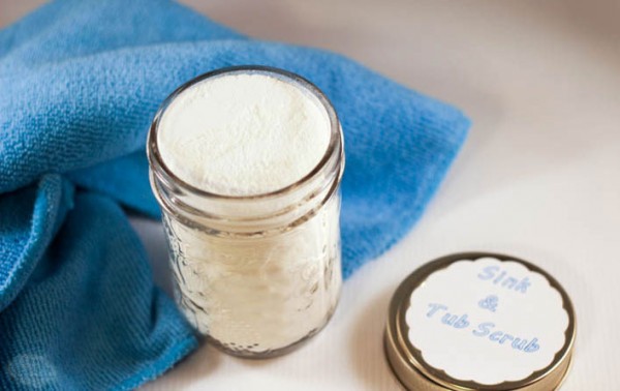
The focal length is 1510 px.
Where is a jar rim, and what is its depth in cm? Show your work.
Position in the image: (248, 69)
Opposite edges: (147, 142), (339, 121)
Apparent size = √((339 - 147)² + (142 - 121)²) = 193 px
Physical size ≈ 6.9 cm
Distance from the camera = focal length × physical size / apparent size = 1510 × 6.9 / 193 = 54.0 cm
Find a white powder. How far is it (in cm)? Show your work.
Position in the image: (252, 164)
Opposite edges: (236, 76), (267, 353)
Apparent size = √((267 - 236)² + (353 - 76)²) = 279 px
Physical size ≈ 10.2 cm
Distance from the camera = focal length × physical size / apparent size = 1510 × 10.2 / 279 = 55.2 cm
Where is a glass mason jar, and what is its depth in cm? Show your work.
Position in the image: (254, 246)
Opposite edges: (254, 66), (256, 356)
Apparent size = √((256 - 254)² + (356 - 66)²) = 290 px
Physical size ≈ 10.6 cm
Distance from the camera = focal length × physical size / apparent size = 1510 × 10.6 / 290 = 55.2 cm
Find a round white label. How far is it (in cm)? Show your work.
Position in the image: (488, 322)
Opposite edges: (405, 316), (566, 326)
Apparent size = √((566 - 405)² + (326 - 316)²) = 161 px
Physical size ≈ 6.2 cm
Distance from the camera = focal length × physical size / apparent size = 1510 × 6.2 / 161 = 58.1 cm
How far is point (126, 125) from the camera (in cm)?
60.0
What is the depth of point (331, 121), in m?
0.54
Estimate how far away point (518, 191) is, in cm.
64.9
